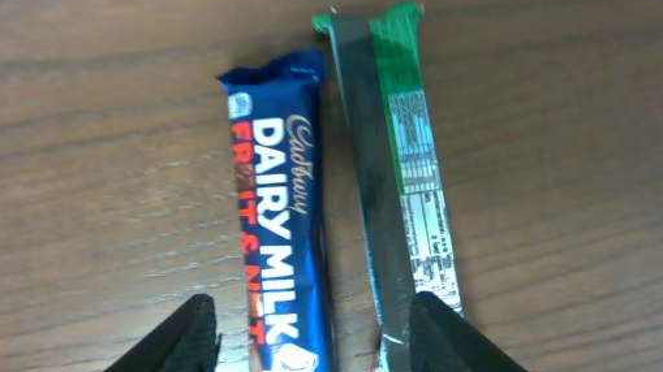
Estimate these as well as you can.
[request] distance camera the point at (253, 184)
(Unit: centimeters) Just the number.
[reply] 14.0
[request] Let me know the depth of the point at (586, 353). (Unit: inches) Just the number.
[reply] 6.2
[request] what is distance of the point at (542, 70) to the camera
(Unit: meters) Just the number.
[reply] 0.159
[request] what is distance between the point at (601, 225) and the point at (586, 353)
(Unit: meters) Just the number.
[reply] 0.046
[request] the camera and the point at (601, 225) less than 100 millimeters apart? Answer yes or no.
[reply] no
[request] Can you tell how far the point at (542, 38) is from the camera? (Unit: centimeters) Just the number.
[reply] 15.9
